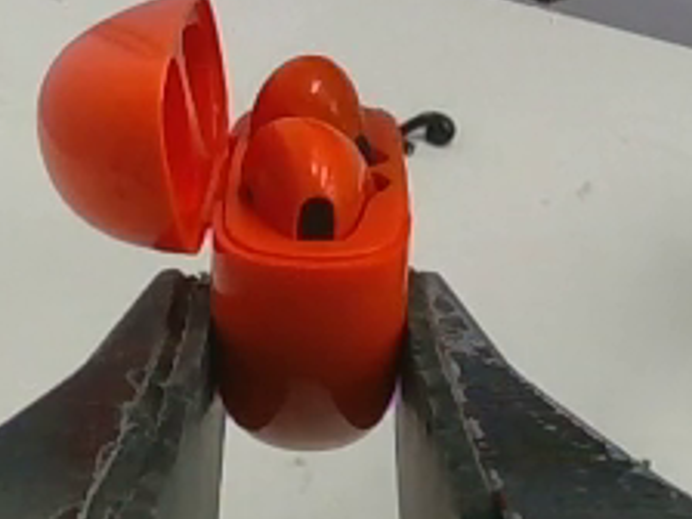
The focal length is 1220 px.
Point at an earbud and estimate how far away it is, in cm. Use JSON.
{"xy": [304, 180], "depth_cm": 11.7}
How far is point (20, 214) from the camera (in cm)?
52.5
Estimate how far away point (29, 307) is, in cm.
47.2
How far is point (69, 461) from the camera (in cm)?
8.7
